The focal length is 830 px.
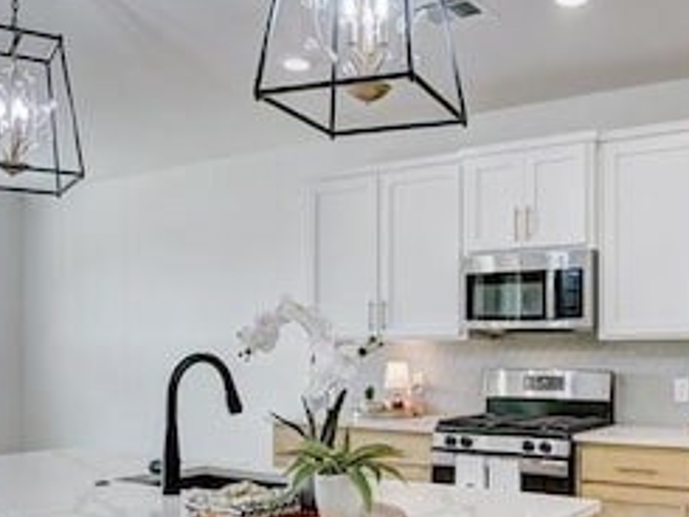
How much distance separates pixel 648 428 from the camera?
13.5ft

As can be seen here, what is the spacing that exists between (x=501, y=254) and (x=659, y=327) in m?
0.93

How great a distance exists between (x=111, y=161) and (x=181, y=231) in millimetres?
707

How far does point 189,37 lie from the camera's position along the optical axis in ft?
13.4

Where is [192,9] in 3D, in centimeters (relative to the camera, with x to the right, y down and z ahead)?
(-60, -101, 374)

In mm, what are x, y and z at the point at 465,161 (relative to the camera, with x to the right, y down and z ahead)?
(696, -523, 4651)

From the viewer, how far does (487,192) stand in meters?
4.54

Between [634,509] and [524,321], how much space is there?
1.13 metres

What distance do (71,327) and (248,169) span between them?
2.36 metres

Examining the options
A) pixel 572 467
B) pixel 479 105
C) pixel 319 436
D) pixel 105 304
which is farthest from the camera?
pixel 105 304

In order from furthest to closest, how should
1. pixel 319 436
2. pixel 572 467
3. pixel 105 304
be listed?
pixel 105 304 > pixel 572 467 > pixel 319 436

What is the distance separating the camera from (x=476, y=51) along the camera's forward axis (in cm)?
410

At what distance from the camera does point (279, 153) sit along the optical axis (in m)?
6.19

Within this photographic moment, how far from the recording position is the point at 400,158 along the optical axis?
5.40m

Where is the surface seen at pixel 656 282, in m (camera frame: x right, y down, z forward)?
(1.55, 0.12, 3.94)

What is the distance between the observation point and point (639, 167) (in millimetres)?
4046

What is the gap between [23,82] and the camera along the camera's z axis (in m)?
2.85

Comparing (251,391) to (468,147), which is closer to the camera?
(468,147)

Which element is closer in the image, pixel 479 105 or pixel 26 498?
pixel 26 498

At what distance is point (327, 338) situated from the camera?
1906 mm

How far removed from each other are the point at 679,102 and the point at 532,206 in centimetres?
96

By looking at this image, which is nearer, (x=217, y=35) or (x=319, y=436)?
(x=319, y=436)

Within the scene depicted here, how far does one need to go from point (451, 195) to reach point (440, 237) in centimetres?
24
